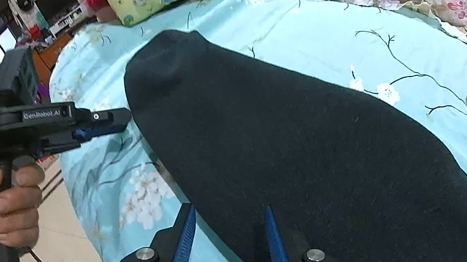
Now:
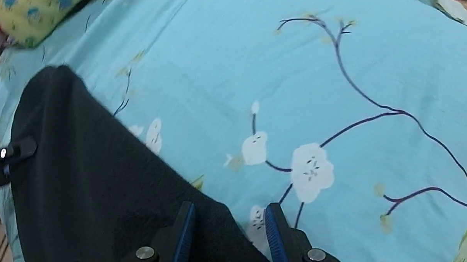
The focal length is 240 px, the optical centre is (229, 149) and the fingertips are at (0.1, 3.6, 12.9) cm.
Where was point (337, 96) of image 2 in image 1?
[393, 66]
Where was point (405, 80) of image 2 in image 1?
[425, 61]
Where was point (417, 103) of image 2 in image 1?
[432, 72]
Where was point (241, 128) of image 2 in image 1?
[346, 76]
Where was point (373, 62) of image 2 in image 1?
[408, 53]
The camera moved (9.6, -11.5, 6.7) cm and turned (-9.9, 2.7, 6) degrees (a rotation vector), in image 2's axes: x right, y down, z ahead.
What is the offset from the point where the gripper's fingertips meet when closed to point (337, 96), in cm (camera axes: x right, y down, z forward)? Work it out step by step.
In image 1: (393, 66)
Lens distortion: too large to triangulate
Depth ≈ 13.1 cm
Right of the camera ≈ 6.5 cm
Down from the camera ≈ -3.2 cm
From the fingertips = (right, down, depth) - fingertips = (6.5, -3.2, 13.1) - (0.1, 3.6, 12.9) = (6.4, -6.8, 0.2) cm
Between the fingers? no
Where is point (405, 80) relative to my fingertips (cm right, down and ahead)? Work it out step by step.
In image 1: (425, 61)
Lens distortion: too large to triangulate
Depth ≈ 11.7 cm
Right of the camera ≈ 11.2 cm
Down from the camera ≈ -4.4 cm
From the fingertips = (right, down, depth) - fingertips = (11.2, -4.4, 11.7) - (0.1, 3.6, 12.9) = (11.1, -8.0, -1.2) cm
Between the fingers? no
